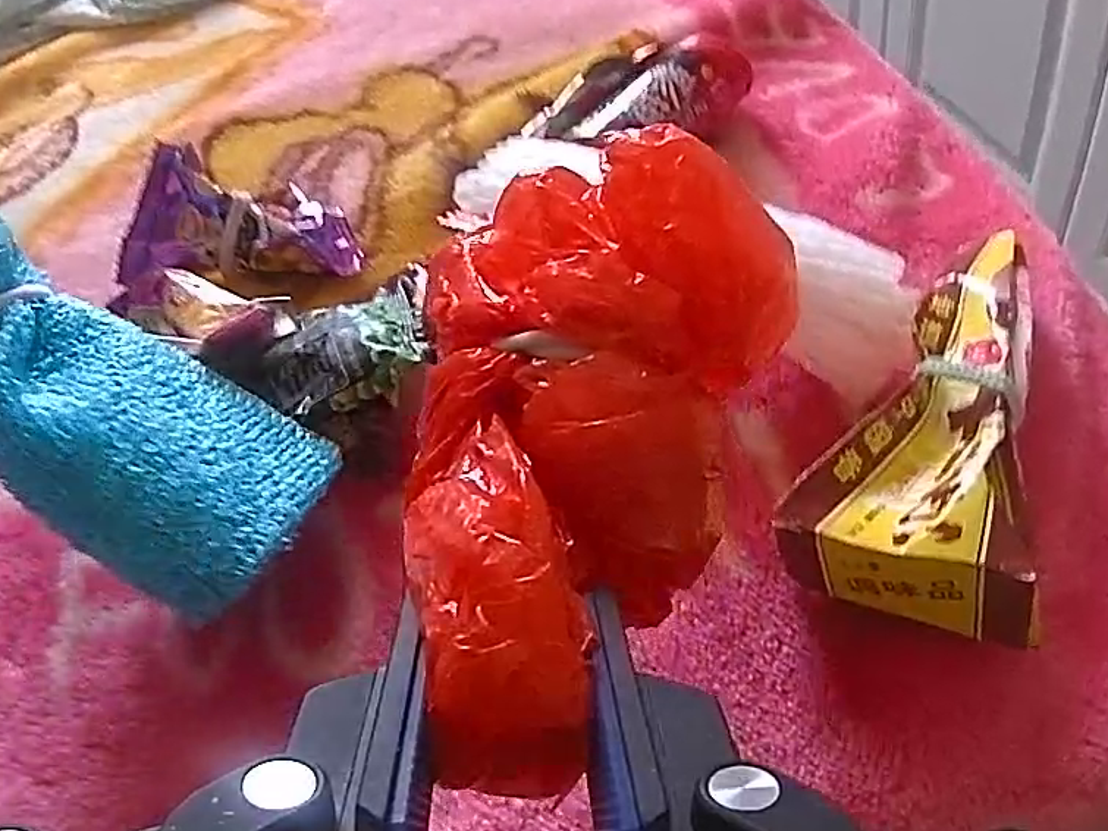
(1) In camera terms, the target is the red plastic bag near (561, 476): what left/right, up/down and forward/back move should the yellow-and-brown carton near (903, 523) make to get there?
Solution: 7.1 cm left, then 1.4 cm up, then 4.1 cm back
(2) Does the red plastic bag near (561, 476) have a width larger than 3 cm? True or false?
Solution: True
